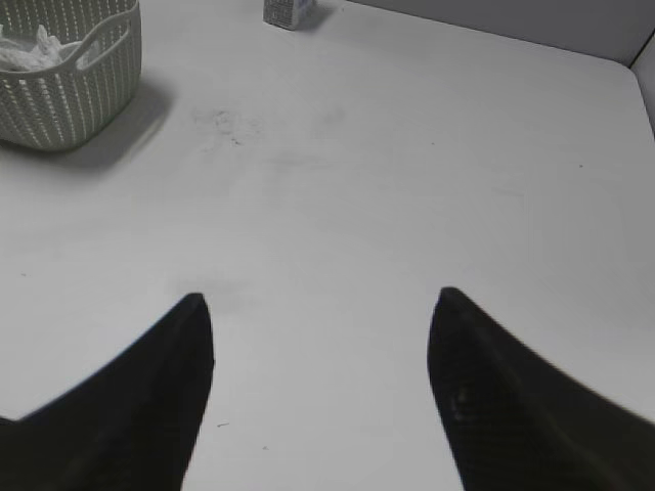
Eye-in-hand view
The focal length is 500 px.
Q: farther from camera: the surface at x=374, y=59 or the surface at x=351, y=168?
A: surface at x=374, y=59
Q: What's the range from the camera to the surface at x=235, y=90? [mm] Digits only.
A: 498
Q: Please determine how far apart the surface at x=374, y=59 and the surface at x=351, y=168 are. [mm] Digits only.
A: 173
Q: Find the distance between the surface at x=629, y=357 and the camera. [mm] Digits only.
A: 366
Q: What's the range from the camera to the surface at x=231, y=52? [mm] Digits only.
A: 535
Q: So how far away from us is the surface at x=424, y=302 in this picture? [mm] Digits only.
A: 374
Q: Depth reading at the surface at x=408, y=241? [mm] Digits only.
A: 408
